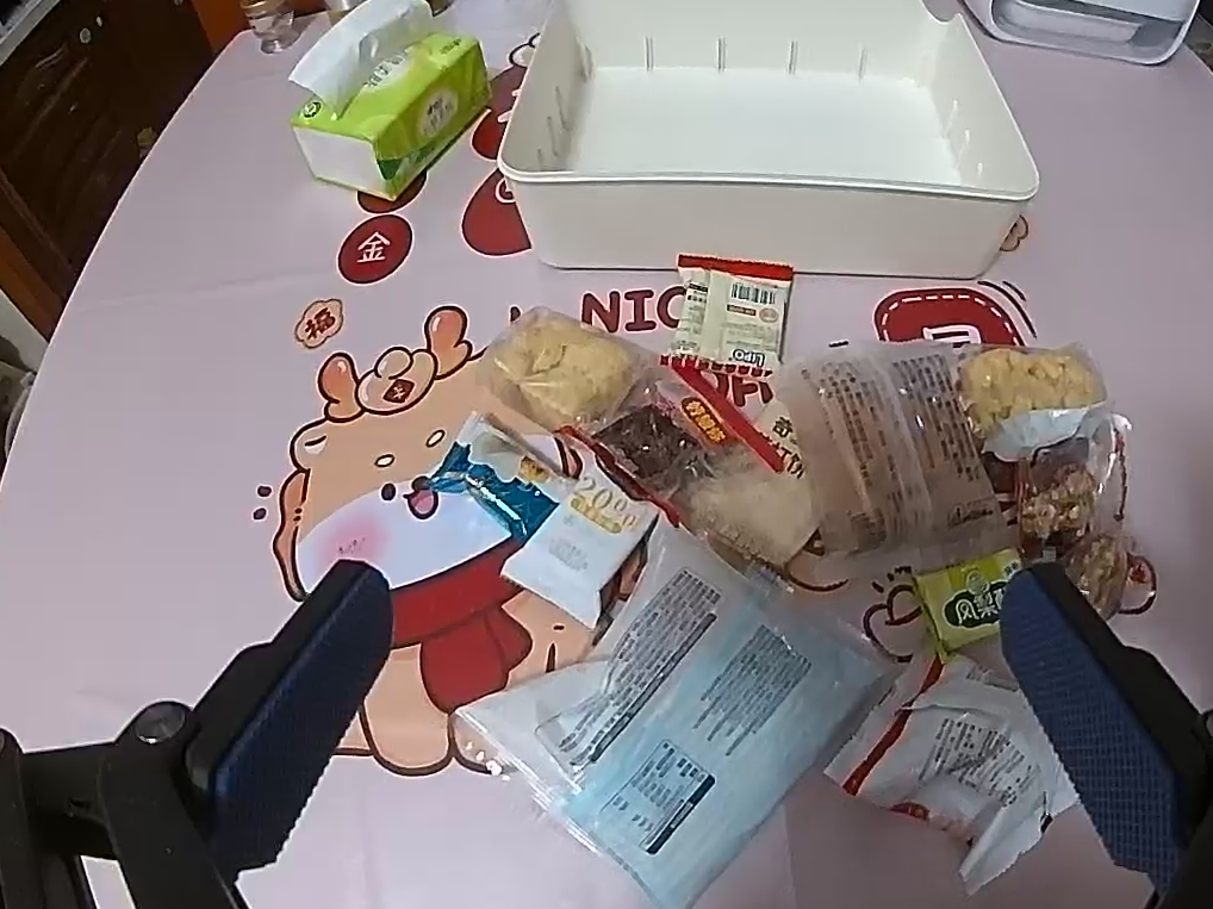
In a swap of the white red-edged packet at (969, 759) and the green tissue pack, is the green tissue pack's trip across the image toward the right or left? Right.
For the small red-white packet at (733, 309) and the white red-edged packet at (969, 759) to be equally far from the camera by moving only the small red-white packet at (733, 309), should the small red-white packet at (733, 309) go toward the camera or away from the camera? Toward the camera.
Moving straight at a fixed speed, which of the green tissue pack or the white red-edged packet at (969, 759) would take the camera more seconds to touch? The green tissue pack.
Suppose the robot wants the green tissue pack dead centre in its view. Should it rotate the camera right or left? Left.
If your gaze crosses the photo side to side and lands on the small red-white packet at (733, 309) earlier than the white red-edged packet at (969, 759), which edge is it heading toward, right or left? Right.
If this photo were printed mirror-reversed across a two-page spread, which page would the small green packet at (969, 604) be on, right or left? Left.
